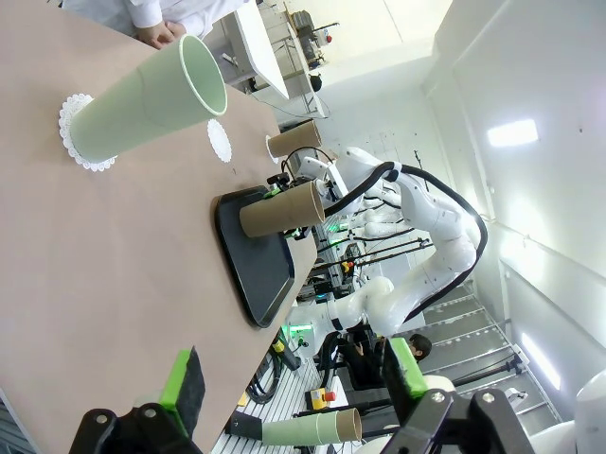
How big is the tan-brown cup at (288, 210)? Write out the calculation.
Actual size ≈ 16.6 cm
Opposite edges: (242, 226), (320, 200)
Size in pixels = sqrt((320 - 242)^2 + (226 - 200)^2) = 82 px
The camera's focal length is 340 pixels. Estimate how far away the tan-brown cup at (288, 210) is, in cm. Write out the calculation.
Depth = focal length * actual size / size in pixels = 340 * 16.6 / 82 = 68.8 cm
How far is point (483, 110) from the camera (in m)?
3.236
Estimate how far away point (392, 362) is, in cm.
11.9
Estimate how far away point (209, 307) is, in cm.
49.7
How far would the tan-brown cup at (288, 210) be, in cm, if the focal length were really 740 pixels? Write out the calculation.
Depth = focal length * actual size / size in pixels = 740 * 16.6 / 82 = 149.8 cm
